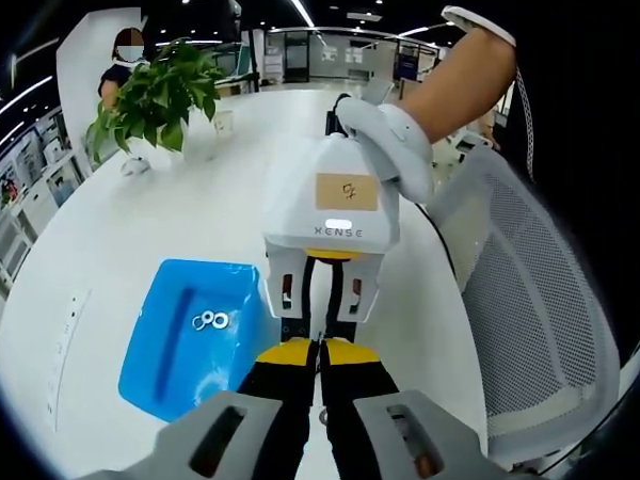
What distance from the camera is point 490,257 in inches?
10.58

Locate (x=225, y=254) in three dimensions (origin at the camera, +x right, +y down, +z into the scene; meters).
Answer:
(-0.132, 0.020, 0.295)

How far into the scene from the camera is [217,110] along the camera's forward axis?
3.185ft

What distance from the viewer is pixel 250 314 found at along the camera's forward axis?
19.3 cm

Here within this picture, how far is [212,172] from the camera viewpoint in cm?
46.3

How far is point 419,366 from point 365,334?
7.2 cm

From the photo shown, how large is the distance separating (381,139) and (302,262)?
0.320 feet

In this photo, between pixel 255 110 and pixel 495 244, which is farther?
pixel 255 110

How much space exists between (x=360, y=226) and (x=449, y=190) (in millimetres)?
331

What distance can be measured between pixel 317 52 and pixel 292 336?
21.509ft

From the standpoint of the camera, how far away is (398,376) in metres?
0.188

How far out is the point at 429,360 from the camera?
19.7 cm

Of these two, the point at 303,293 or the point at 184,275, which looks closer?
the point at 303,293

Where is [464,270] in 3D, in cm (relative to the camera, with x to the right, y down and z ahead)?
(23.4, 4.9, 30.8)

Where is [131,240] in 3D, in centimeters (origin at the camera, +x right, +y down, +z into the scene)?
(-34.3, 0.2, 30.6)

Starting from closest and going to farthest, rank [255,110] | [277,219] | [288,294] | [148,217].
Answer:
[277,219] → [288,294] → [148,217] → [255,110]

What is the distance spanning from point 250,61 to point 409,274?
172.8 centimetres

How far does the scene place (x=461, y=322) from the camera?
22.5 cm

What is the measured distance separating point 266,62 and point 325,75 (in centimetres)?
172.3

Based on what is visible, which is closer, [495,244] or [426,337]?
[426,337]

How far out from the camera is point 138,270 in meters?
0.263

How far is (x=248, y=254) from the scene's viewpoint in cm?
29.8

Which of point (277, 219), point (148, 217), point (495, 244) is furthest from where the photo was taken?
point (148, 217)
